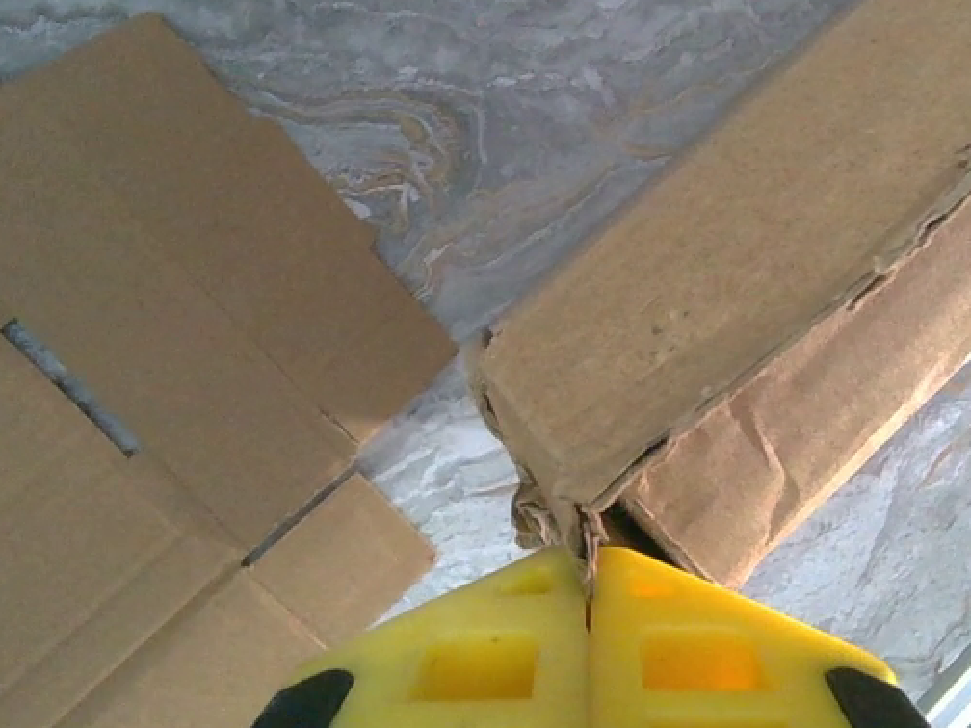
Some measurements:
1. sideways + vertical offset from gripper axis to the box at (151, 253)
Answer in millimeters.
It's 145 millimeters left and 20 millimeters down.
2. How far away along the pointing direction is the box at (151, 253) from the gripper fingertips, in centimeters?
16.4 centimeters ahead.
